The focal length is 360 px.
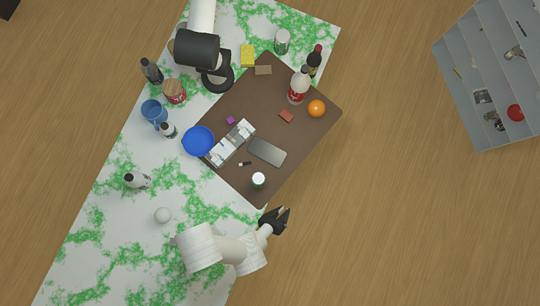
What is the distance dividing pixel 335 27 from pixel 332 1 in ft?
3.429

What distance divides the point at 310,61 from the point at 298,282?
4.511 ft

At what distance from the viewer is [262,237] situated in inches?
47.83

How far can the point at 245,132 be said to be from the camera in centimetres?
145.0

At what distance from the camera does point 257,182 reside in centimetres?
134.3

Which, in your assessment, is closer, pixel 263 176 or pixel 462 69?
pixel 263 176

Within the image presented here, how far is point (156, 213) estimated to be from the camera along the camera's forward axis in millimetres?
1379

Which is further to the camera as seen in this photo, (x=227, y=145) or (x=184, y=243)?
(x=227, y=145)

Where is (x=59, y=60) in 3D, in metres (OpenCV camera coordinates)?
(-1.393, -0.609, 2.367)

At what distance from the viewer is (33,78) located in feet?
7.674

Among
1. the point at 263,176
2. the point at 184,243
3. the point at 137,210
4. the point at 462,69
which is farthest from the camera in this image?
the point at 462,69

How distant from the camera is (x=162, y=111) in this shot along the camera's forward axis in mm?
1427

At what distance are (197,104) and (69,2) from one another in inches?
63.89

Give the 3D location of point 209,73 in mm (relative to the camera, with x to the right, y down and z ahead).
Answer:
(-232, -303, 1365)

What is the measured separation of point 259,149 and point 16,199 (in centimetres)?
169.6

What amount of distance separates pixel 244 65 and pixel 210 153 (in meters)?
0.416

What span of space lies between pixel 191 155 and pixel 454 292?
6.047 feet

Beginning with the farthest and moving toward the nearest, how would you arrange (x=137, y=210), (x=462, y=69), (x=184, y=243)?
1. (x=462, y=69)
2. (x=137, y=210)
3. (x=184, y=243)

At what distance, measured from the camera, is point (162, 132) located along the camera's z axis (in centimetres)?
140.6

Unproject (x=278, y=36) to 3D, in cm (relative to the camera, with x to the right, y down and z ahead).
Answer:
(3.5, -47.8, 146.4)

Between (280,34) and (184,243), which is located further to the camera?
(280,34)

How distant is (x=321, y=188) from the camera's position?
2285mm

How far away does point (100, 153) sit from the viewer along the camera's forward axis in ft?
7.442
